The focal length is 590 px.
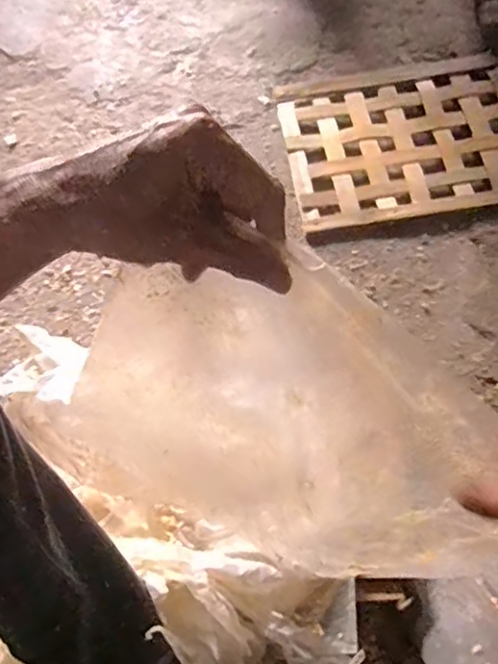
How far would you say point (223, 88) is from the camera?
1220 millimetres

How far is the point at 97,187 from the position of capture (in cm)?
31.5

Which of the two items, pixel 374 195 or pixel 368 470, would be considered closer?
pixel 368 470

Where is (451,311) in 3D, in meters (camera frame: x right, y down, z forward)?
(0.342, -0.032, 0.988)

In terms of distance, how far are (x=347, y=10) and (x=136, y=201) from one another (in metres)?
1.134

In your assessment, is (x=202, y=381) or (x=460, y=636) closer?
(x=202, y=381)

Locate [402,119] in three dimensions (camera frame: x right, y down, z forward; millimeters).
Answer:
(293, -397, 1159)

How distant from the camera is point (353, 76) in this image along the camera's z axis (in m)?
1.212

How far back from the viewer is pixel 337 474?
43.6 centimetres

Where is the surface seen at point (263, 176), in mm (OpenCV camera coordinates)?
(8, -82, 327)

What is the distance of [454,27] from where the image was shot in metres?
1.258

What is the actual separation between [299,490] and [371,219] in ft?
2.337

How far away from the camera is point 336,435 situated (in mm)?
414

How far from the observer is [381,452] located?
16.17 inches

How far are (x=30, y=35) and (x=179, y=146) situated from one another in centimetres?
118.8

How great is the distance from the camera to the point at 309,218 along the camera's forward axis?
106.9 centimetres

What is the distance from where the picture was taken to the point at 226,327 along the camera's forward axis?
380mm

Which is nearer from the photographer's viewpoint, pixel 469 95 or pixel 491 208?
pixel 491 208

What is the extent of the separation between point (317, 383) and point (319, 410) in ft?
0.078

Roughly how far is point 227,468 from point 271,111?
2.926 feet

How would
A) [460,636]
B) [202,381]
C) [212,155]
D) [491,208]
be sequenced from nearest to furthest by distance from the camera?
[212,155] < [202,381] < [460,636] < [491,208]

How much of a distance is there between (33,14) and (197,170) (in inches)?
47.88

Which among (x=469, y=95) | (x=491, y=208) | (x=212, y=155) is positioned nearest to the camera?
(x=212, y=155)
